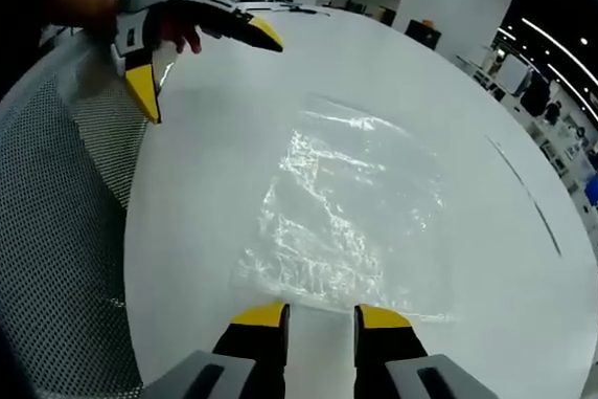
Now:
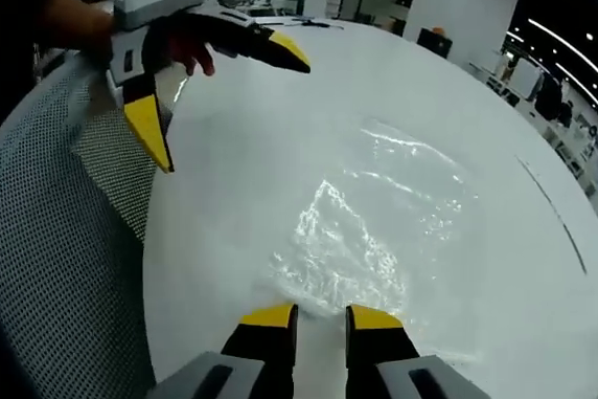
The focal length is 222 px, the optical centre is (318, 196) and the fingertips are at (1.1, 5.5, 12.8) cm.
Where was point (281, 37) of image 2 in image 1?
[260, 21]
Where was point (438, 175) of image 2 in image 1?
[409, 157]
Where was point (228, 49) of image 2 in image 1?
[214, 31]
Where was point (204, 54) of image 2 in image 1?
[193, 35]
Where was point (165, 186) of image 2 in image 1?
[152, 146]
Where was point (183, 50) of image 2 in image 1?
[175, 31]
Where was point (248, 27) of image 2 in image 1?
[232, 12]
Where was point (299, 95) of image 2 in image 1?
[277, 74]
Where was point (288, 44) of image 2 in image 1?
[265, 27]
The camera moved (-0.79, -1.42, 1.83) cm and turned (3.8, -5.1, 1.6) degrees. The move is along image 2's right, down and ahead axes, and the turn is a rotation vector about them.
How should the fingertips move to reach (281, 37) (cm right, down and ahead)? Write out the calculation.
In image 1: (260, 21)
Lens distortion: too large to triangulate
Depth ≈ 16.3 cm
Right of the camera ≈ -3.4 cm
Down from the camera ≈ -14.6 cm
From the fingertips = (right, down, depth) − fingertips = (-3.4, -14.6, 16.3) − (1.1, 5.5, 12.8) = (-4.5, -20.1, 3.5) cm
Between the fingers? no
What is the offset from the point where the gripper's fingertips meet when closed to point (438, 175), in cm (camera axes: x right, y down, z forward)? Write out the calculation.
In image 1: (409, 157)
Lens distortion: too large to triangulate
Depth ≈ 22.5 cm
Right of the camera ≈ 13.6 cm
Down from the camera ≈ -2.4 cm
From the fingertips = (right, down, depth) − fingertips = (13.6, -2.4, 22.5) − (1.1, 5.5, 12.8) = (12.5, -7.9, 9.7) cm
Between the fingers? no
